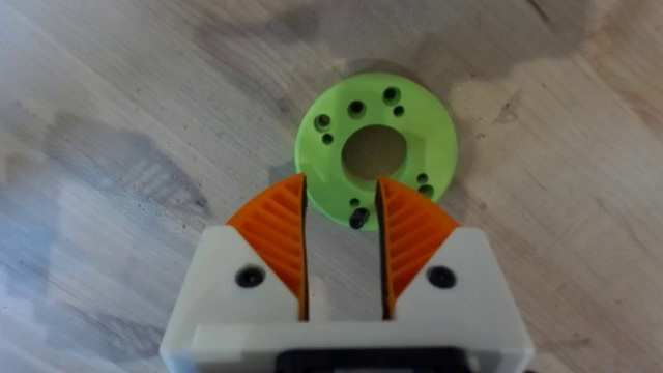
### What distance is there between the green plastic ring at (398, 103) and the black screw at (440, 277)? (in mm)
Straight line: 114 mm.

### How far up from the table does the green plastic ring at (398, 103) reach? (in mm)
It stands 20 mm high.

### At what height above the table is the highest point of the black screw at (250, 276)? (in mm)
Its top is 133 mm up.

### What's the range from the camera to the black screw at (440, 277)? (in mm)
The black screw at (440, 277) sits about 97 mm away.

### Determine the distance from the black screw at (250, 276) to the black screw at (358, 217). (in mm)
About 115 mm, straight-line.

